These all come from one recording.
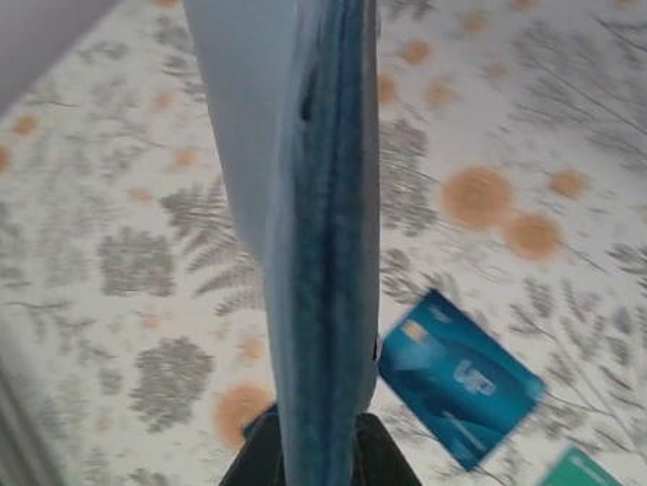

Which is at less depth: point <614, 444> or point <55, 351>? point <614, 444>
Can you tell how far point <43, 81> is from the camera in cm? 53.2 cm
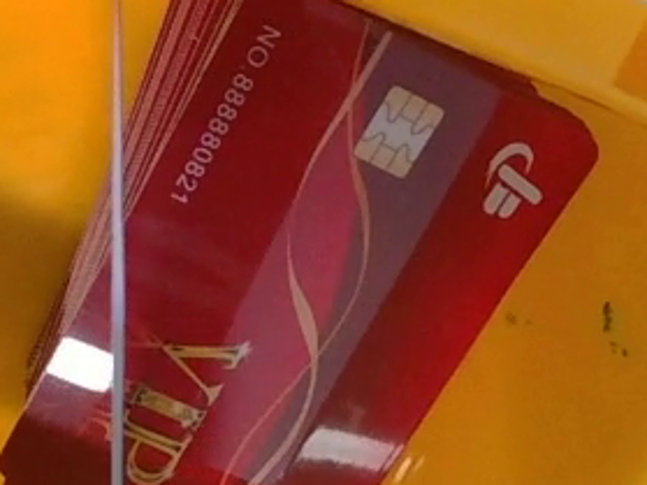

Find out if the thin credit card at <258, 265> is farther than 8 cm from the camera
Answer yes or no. yes
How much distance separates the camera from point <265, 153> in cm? 13.7 cm
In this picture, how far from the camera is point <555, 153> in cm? 14.5 cm
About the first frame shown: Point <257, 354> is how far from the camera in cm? 39.7 cm
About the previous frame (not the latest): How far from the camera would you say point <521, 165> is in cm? 38.1 cm
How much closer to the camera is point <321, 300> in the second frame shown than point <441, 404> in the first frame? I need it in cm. 20.8 cm
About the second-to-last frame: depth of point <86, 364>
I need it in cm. 43.3 cm
